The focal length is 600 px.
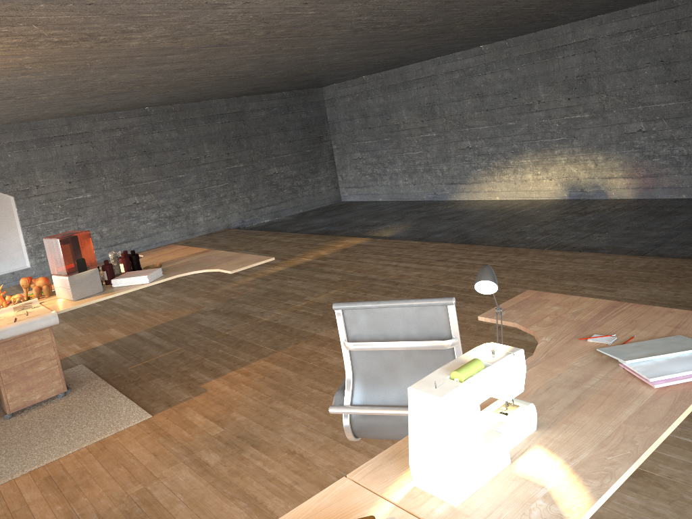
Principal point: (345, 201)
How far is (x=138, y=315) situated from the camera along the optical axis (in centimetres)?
638

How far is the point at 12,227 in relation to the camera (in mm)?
9744

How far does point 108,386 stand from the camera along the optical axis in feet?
14.6

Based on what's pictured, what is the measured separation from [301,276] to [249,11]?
137 inches

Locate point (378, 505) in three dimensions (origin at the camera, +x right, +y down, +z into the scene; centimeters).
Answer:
(8, 72, 142)

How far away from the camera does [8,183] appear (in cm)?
943

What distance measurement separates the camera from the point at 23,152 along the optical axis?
9.56 metres

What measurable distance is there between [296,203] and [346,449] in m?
9.92

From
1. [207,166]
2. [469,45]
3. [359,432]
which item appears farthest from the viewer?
[207,166]

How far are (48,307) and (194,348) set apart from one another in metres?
1.29

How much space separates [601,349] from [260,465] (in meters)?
1.87

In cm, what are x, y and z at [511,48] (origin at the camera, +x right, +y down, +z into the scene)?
(262, -241, 943)

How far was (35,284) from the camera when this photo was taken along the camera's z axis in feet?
14.6

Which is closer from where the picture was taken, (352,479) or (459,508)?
(459,508)

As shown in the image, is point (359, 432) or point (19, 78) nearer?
point (359, 432)

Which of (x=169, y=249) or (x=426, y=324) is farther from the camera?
(x=169, y=249)

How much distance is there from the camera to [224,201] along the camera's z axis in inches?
464

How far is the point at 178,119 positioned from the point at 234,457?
8.91 metres

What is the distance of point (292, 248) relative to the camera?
8.63 m

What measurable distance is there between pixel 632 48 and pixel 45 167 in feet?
29.7

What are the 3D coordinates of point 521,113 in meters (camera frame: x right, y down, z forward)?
(2.81, -1.41, 9.54)

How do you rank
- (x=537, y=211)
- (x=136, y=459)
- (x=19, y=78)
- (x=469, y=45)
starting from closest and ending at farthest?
1. (x=136, y=459)
2. (x=19, y=78)
3. (x=537, y=211)
4. (x=469, y=45)

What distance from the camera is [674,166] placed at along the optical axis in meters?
7.93
